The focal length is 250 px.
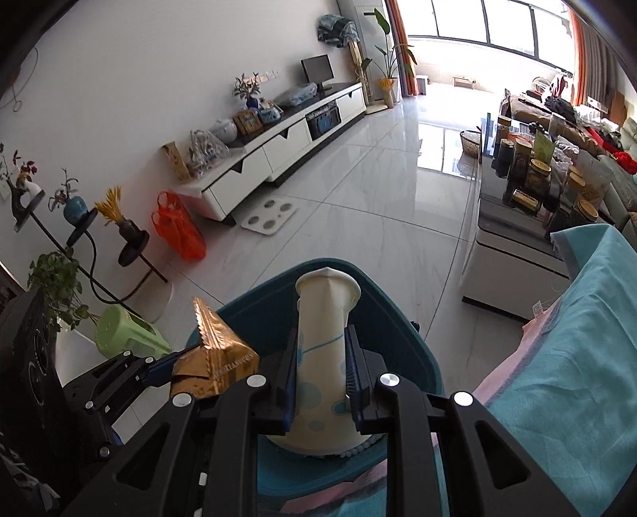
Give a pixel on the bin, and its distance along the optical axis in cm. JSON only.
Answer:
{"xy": [402, 342], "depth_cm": 20.4}

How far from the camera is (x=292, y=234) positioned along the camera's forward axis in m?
1.313

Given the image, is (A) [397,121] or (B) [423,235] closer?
(B) [423,235]

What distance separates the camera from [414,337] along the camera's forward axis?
0.187 meters

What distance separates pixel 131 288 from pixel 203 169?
920 millimetres

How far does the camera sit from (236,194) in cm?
139.4

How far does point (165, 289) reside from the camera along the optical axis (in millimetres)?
1266

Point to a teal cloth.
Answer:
(577, 338)

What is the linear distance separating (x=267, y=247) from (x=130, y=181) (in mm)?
984

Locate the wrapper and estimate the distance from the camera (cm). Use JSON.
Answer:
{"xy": [215, 358], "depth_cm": 12.6}

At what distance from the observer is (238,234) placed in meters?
1.418

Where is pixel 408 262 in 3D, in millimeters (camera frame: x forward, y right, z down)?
(1032, 388, -57)

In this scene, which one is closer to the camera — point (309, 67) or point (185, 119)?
point (185, 119)

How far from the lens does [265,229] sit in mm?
1387

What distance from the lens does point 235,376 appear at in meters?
0.133

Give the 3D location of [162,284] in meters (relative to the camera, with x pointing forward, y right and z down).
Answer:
(1.304, -0.992, 0.054)

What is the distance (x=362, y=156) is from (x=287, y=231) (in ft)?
3.056

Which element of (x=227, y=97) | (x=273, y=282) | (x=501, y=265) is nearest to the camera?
(x=273, y=282)

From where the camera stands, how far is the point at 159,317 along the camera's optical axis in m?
1.153

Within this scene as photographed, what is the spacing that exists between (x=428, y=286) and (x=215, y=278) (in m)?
1.048
